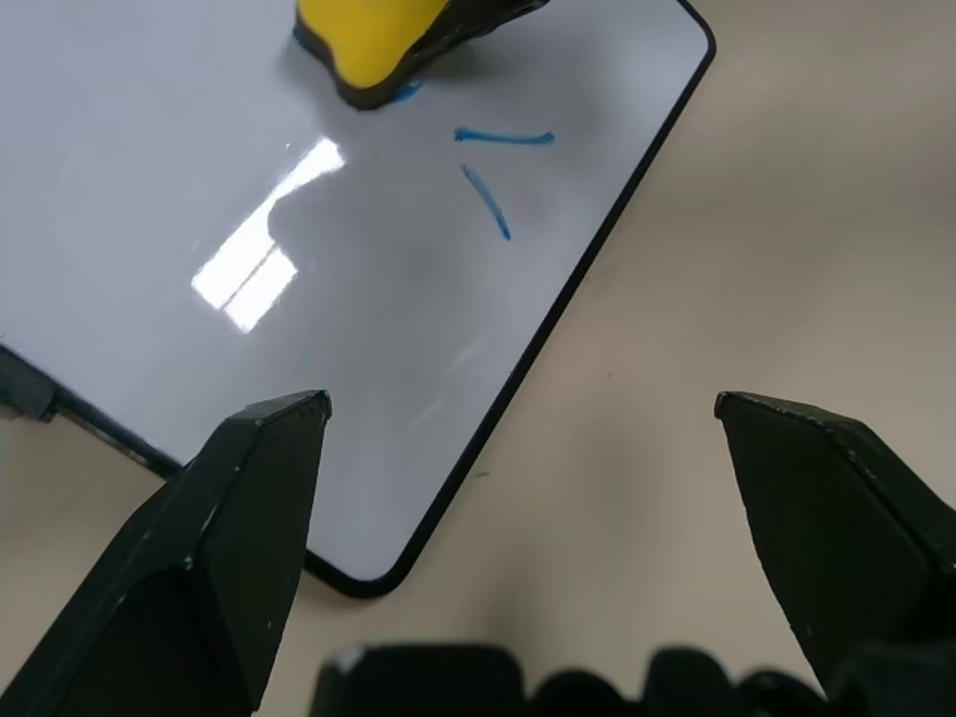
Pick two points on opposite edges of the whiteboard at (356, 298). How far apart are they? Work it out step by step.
True size ≈ 13.8 cm
Opposite edges: (356, 112), (356, 590)
Apparent size = 590 - 112 = 478 px
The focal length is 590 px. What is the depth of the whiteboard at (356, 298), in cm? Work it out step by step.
Distance from the camera = focal length · true size / apparent size = 590 · 13.8 / 478 = 17.0 cm
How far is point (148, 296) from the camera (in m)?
0.145
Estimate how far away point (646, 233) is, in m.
0.215
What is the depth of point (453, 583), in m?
0.160
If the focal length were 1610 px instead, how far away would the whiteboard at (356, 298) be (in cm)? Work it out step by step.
Distance from the camera = focal length · true size / apparent size = 1610 · 13.8 / 478 = 46.5 cm
